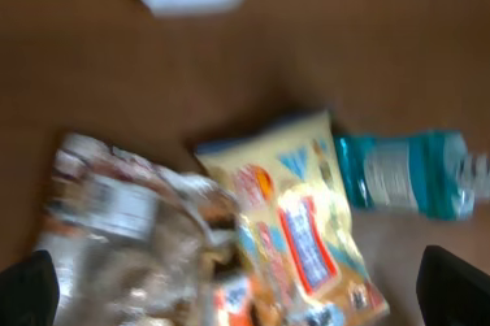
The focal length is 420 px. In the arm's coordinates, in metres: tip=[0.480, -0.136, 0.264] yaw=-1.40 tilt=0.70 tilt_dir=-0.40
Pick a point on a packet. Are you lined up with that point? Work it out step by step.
Packet: pixel (319, 298)
Going straight down, the gripper lands at: (101, 200)
Error right in the picture ≈ 0.194 m
Error up in the picture ≈ -0.090 m
Picture right, in the arm's axes = (cos(yaw), sin(yaw)) = (cos(-1.40), sin(-1.40)) = (0.170, -0.985)
Picture up, in the arm's axes = (-sin(yaw), cos(yaw)) = (0.985, 0.170)
Move = error right × picture right + error up × picture up = 0.194 × (0.170, -0.985) + (-0.090) × (0.985, 0.170) = (-0.056, -0.206) m
Goal = tip + move = (0.480, -0.136) + (-0.056, -0.206) = (0.424, -0.342) m
Length of the move = √((-0.056)² + (-0.206)²) = 0.213 m
Lined up (within 0.02 m)? 0.213 ≥ 0.02, so no
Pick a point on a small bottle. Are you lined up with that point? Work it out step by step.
Small bottle: pixel (416, 173)
Going straight down, the gripper lands at: (101, 200)
Error right in the picture ≈ 0.253 m
Error up in the picture ≈ 0.024 m
Picture right, in the arm's axes = (cos(yaw), sin(yaw)) = (cos(-1.40), sin(-1.40)) = (0.170, -0.985)
Picture up, in the arm's axes = (-sin(yaw), cos(yaw)) = (0.985, 0.170)
Move = error right × picture right + error up × picture up = 0.253 × (0.170, -0.985) + 0.024 × (0.985, 0.170) = (0.067, -0.245) m
Goal = tip + move = (0.480, -0.136) + (0.067, -0.245) = (0.547, -0.381) m
Length of the move = √(0.067² + (-0.245)²) = 0.254 m
Lined up (within 0.02 m)? 0.254 ≥ 0.02, so no
